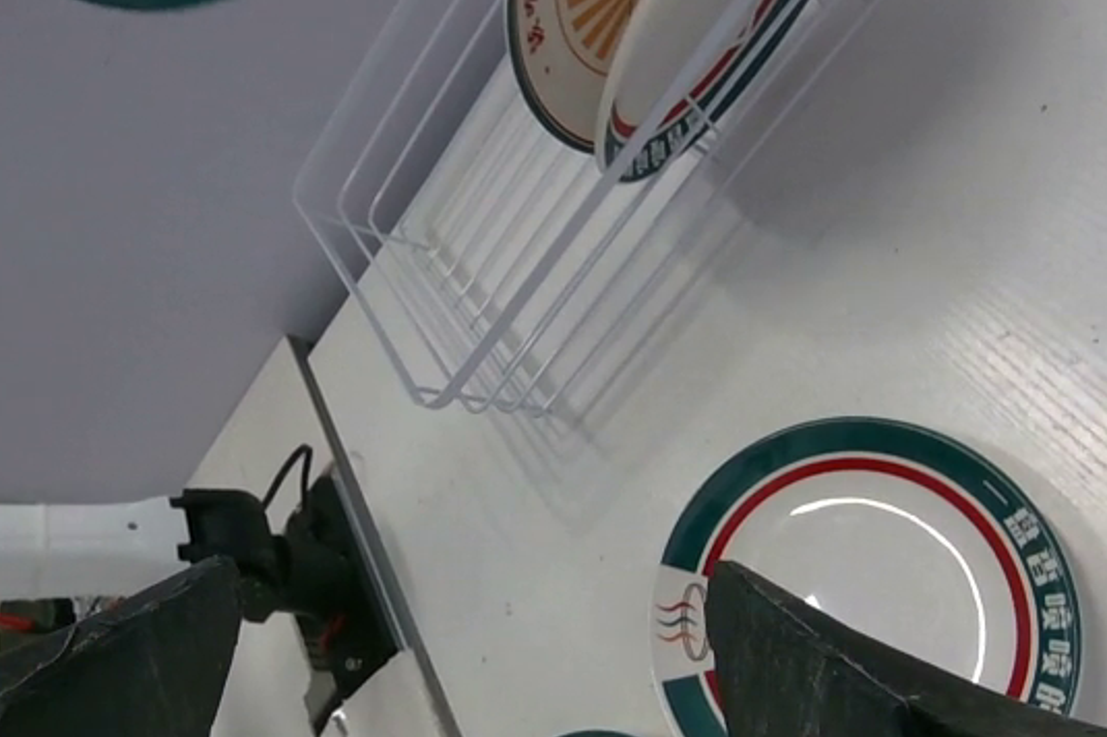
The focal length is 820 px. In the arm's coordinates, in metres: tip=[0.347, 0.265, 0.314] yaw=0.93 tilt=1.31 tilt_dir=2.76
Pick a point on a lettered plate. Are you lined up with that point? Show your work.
Lettered plate: at (561, 25)
Where the gripper would land if lowered vertically: (970, 681)
Offset right in the picture ~ -0.089 m
Offset up in the picture ~ 0.314 m
Picture right, in the arm's axes = (cos(yaw), sin(yaw)) = (cos(0.93), sin(0.93)) = (0.598, 0.802)
Picture up, in the arm's axes = (-sin(yaw), cos(yaw)) = (-0.802, 0.598)
Move = offset right * picture right + offset up * picture up = -0.089 * (0.598, 0.802) + 0.314 * (-0.802, 0.598) = (-0.305, 0.116) m
Target = tip + move = (0.347, 0.265) + (-0.305, 0.116) = (0.042, 0.381) m
Distance to move = sqrt((-0.305)**2 + 0.116**2) = 0.326 m
Lined up (within 0.02 m)? 0.326 >= 0.02, so no
